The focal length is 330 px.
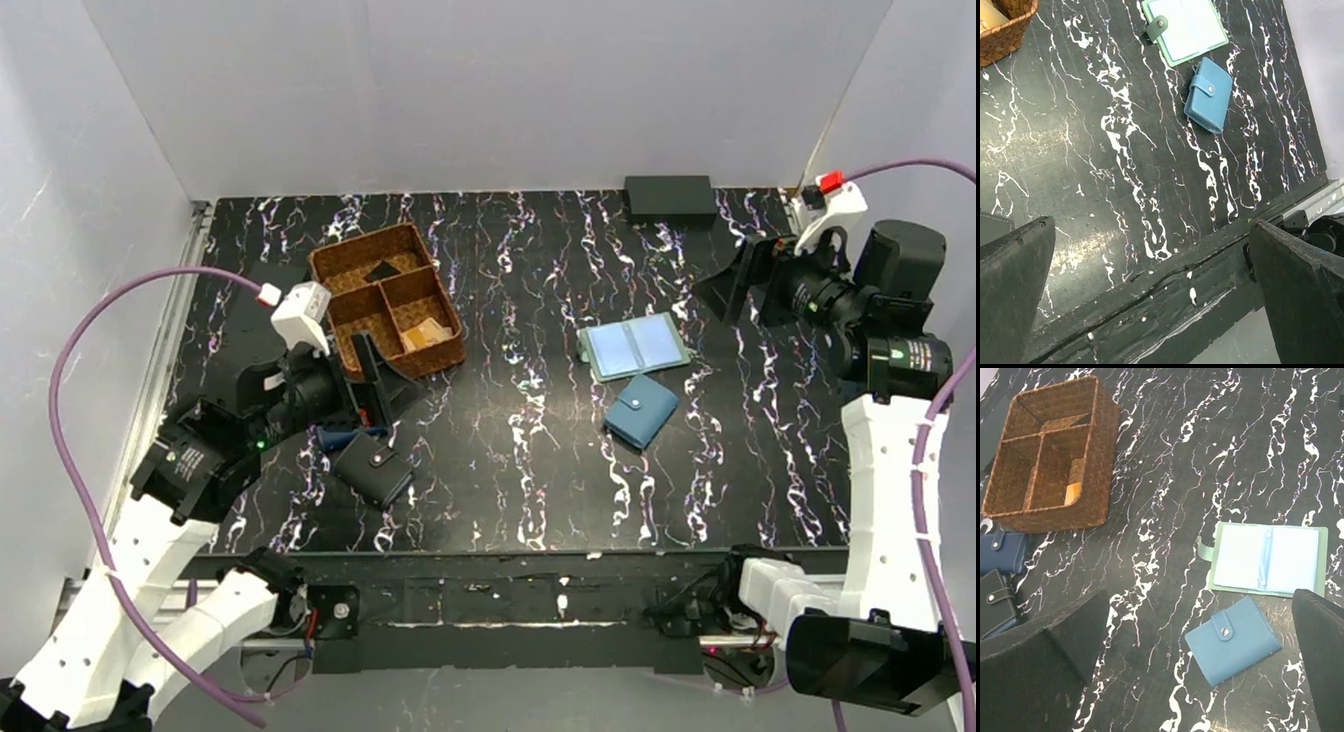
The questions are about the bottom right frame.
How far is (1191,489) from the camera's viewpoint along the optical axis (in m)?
0.54

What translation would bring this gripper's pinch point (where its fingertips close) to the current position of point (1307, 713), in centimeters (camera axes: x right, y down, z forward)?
(15.9, 17.8, 22.7)

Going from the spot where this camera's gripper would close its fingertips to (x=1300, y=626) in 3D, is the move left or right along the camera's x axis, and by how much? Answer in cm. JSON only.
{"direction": "right", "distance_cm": 4.0}

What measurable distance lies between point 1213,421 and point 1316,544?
0.29 metres

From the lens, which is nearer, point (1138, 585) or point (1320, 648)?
point (1320, 648)

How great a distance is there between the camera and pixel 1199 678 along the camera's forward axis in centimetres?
43.9

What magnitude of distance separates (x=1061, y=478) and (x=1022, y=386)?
335mm

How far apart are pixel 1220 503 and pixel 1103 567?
0.709ft

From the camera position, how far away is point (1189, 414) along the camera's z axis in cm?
59.5

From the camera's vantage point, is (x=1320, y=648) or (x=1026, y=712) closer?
(x=1026, y=712)

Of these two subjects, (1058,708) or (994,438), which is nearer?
(1058,708)

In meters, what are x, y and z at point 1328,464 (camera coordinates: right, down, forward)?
(0.249, -0.128, 0.464)

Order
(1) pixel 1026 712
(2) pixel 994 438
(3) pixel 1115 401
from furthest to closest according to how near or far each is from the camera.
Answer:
(2) pixel 994 438, (3) pixel 1115 401, (1) pixel 1026 712

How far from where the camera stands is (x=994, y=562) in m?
0.62

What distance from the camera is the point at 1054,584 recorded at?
0.58 m

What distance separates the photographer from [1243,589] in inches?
17.71

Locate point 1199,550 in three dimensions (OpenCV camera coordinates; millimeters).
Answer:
(58, 1, 498)

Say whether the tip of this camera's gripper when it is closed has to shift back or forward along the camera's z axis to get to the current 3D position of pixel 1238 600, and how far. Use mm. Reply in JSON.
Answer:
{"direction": "forward", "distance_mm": 303}

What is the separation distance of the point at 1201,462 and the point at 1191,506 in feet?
0.27

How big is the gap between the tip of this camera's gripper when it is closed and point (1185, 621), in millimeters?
335

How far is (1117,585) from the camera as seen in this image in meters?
0.53

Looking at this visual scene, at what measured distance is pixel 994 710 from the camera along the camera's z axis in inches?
2.86

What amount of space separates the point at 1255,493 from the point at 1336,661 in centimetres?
42.9

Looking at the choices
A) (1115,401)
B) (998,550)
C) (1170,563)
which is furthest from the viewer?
(1115,401)

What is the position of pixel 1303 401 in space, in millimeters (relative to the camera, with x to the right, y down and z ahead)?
(233, -246, 516)

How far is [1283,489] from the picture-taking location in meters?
0.48

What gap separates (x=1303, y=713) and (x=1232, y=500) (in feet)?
1.02
